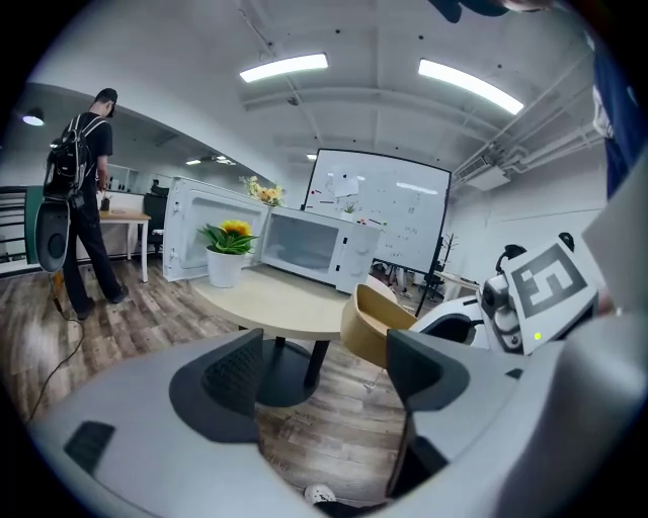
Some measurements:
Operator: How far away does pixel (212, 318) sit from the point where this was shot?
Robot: ~3.8 feet
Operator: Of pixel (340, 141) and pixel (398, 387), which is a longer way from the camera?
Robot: Pixel (340, 141)
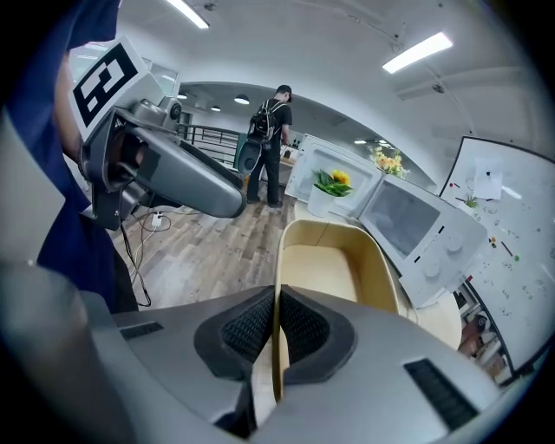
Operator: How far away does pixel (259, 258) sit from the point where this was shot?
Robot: ~3.9 feet
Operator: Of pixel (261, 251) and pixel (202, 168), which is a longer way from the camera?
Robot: Pixel (261, 251)
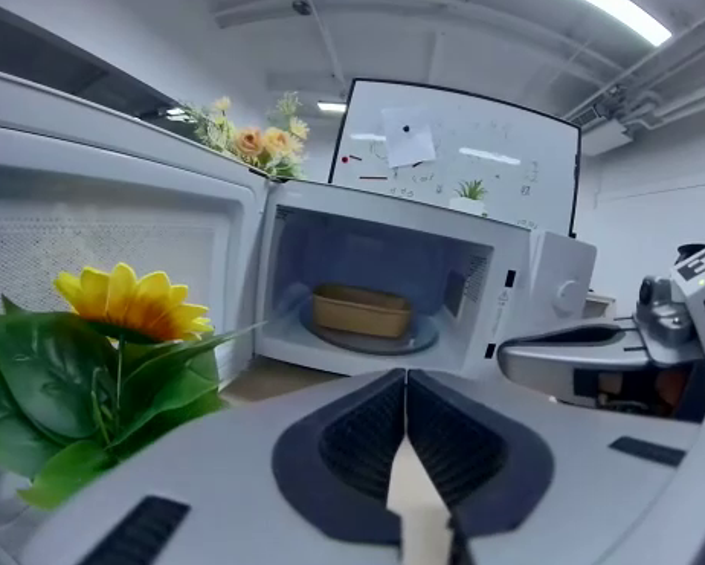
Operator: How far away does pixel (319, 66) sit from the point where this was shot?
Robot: ~9.0 feet
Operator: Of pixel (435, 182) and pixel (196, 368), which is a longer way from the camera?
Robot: Pixel (435, 182)
